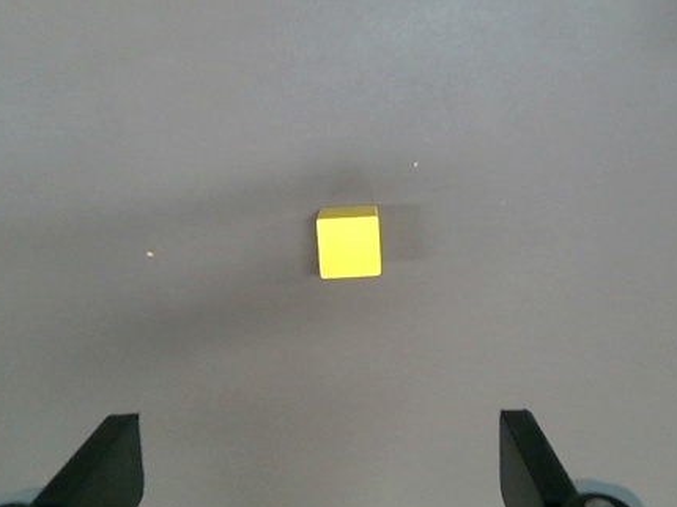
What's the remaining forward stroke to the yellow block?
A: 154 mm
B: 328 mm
B
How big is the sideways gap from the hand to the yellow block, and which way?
1 mm right
